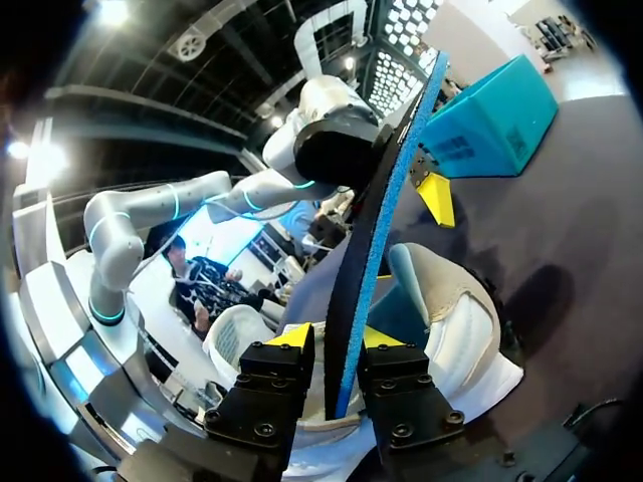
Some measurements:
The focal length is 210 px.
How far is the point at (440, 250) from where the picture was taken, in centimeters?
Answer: 28.3 centimeters
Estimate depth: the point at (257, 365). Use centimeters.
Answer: 7.3 centimeters
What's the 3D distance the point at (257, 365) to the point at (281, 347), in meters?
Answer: 0.014 meters
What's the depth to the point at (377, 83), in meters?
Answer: 5.554 meters
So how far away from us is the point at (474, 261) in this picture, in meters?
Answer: 0.208 meters
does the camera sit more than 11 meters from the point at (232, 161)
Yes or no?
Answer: no
